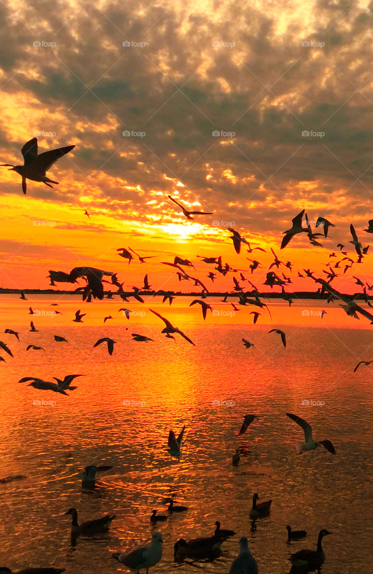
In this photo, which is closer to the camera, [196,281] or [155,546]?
[155,546]

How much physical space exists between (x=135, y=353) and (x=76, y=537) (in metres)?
42.0

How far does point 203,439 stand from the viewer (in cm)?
2581

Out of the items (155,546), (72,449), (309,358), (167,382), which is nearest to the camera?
(155,546)

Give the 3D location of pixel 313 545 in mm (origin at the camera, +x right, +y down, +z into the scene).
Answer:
(4060, 8242, 16047)

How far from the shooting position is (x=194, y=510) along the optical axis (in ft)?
59.8

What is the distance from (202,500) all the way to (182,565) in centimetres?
387

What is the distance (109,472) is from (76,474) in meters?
1.37

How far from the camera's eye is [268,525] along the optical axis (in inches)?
679

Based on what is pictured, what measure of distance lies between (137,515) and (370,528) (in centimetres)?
810

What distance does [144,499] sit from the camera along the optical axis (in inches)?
750

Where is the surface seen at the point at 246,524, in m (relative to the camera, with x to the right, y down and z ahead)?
(2.06, 8.19, 17.36)

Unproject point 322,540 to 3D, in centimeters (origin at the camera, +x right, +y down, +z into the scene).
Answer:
(444, 827, 1645)

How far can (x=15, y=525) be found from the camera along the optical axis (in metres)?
17.0

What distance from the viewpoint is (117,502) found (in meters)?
18.8

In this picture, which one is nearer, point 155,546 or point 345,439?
point 155,546

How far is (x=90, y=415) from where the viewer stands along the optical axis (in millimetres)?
30484

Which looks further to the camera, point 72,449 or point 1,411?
point 1,411

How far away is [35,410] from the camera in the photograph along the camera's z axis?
31562 millimetres

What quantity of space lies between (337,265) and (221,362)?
2035 centimetres

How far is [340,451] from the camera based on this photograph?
2439 cm

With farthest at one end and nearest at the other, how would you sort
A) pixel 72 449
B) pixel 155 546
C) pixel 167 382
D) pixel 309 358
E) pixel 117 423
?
pixel 309 358 > pixel 167 382 > pixel 117 423 > pixel 72 449 > pixel 155 546

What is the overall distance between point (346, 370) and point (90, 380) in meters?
24.0
